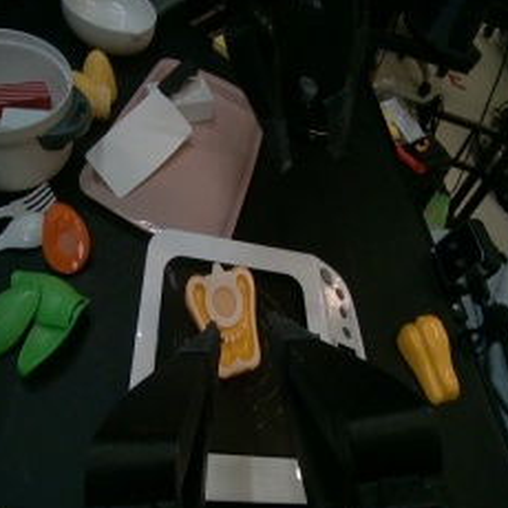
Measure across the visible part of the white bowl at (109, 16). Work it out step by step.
True size ≈ 9.6 cm
Opposite edges: (69, 24), (155, 24)
Size in pixels = 155 - 69 = 86 px
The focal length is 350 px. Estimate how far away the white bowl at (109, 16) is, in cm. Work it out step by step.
Depth = focal length * true size / size in pixels = 350 * 9.6 / 86 = 39.1 cm
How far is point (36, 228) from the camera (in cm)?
26.7
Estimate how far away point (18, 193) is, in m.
0.290
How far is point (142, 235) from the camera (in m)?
0.302
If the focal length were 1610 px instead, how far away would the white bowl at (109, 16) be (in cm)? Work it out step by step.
Depth = focal length * true size / size in pixels = 1610 * 9.6 / 86 = 179.7 cm
